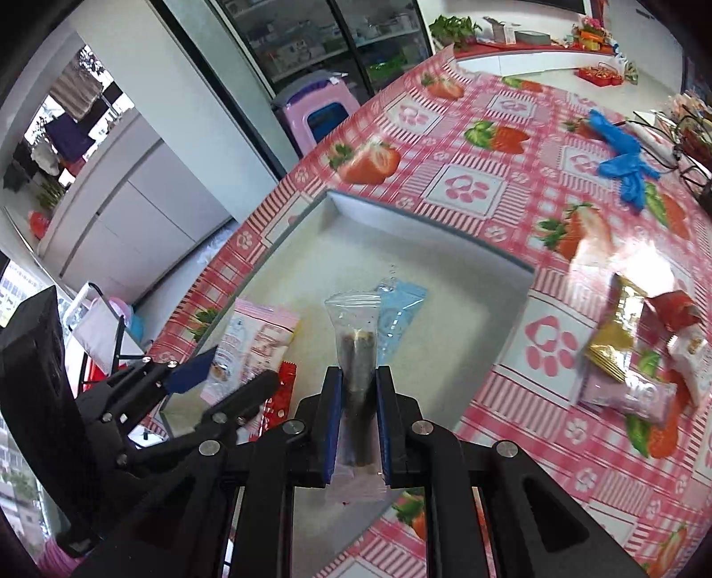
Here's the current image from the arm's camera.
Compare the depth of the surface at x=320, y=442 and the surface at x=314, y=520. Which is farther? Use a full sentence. Of the surface at x=320, y=442 and the surface at x=314, y=520, the more distant from the viewpoint is the surface at x=314, y=520.
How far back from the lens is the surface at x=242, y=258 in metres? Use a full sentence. The camera is separated from the surface at x=242, y=258 by 0.258 metres.
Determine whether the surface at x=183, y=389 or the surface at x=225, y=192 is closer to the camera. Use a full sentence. Of the surface at x=183, y=389 and the surface at x=225, y=192, the shallower in depth is the surface at x=183, y=389.
